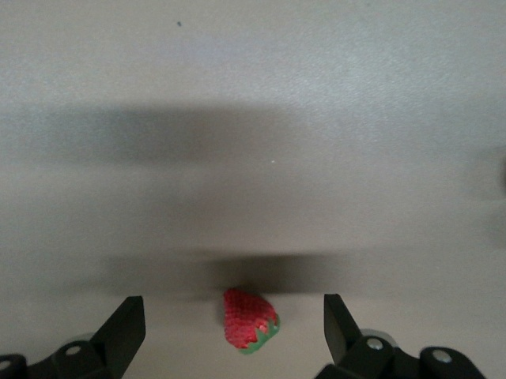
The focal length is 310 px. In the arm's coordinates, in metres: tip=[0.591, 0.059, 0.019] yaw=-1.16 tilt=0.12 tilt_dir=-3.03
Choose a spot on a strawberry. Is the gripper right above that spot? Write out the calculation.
Strawberry: at (251, 320)
Going straight down, the gripper lands at: (238, 277)
Error right in the image ≈ 0.009 m
Error up in the image ≈ -0.018 m
Image right, in the arm's axes = (cos(yaw), sin(yaw)) = (cos(-1.16), sin(-1.16)) = (0.399, -0.917)
Image up, in the arm's axes = (-sin(yaw), cos(yaw)) = (0.917, 0.399)
Move = error right · image right + error up · image up = 0.009 · (0.399, -0.917) + (-0.018) · (0.917, 0.399) = (-0.013, -0.015) m
Target = tip + move = (0.591, 0.059) + (-0.013, -0.015) = (0.578, 0.044) m
Distance to move = √((-0.013)² + (-0.015)²) = 0.01985 m
Lined up (within 0.02 m)? 0.01985 < 0.02, so yes
